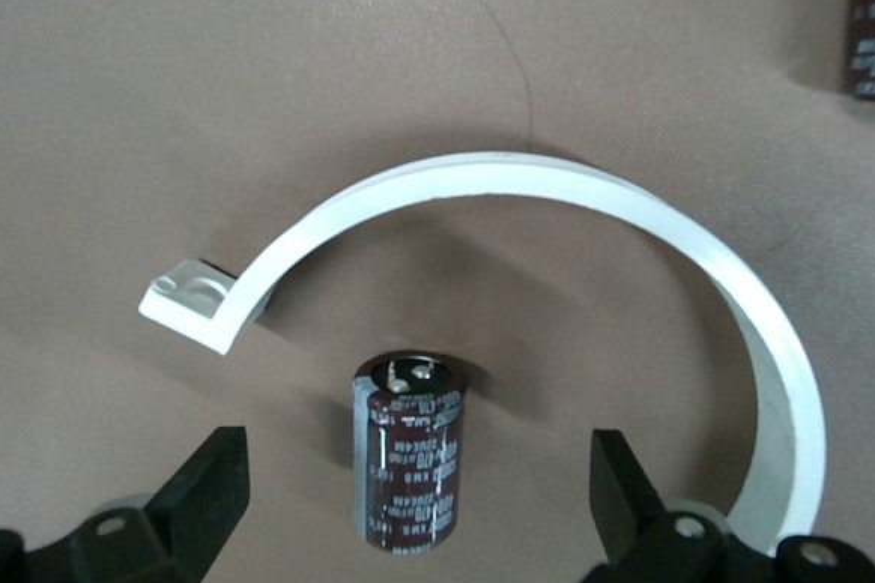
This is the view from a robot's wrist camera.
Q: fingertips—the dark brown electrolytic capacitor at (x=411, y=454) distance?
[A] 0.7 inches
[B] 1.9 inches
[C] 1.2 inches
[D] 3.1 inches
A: [A]
